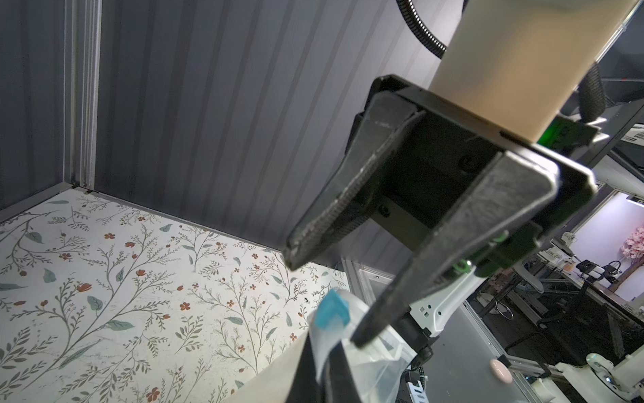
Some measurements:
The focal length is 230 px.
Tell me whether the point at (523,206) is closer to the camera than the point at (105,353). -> yes
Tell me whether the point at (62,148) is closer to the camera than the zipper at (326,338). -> no
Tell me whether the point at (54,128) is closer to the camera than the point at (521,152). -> no
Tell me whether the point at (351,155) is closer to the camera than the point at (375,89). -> yes
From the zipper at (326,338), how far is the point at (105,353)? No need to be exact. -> 16in
